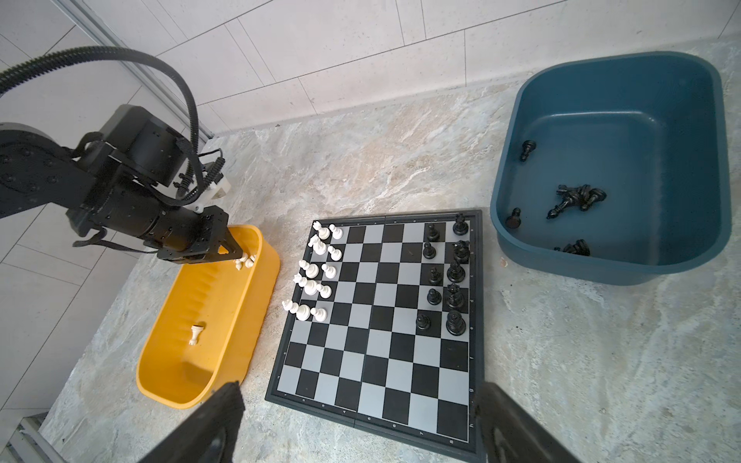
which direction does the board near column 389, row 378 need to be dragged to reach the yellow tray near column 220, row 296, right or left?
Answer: left
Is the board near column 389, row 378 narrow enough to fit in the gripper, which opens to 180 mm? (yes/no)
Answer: No.
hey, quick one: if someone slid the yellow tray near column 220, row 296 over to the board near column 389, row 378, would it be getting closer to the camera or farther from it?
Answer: closer
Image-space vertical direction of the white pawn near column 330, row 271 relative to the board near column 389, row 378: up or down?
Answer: up
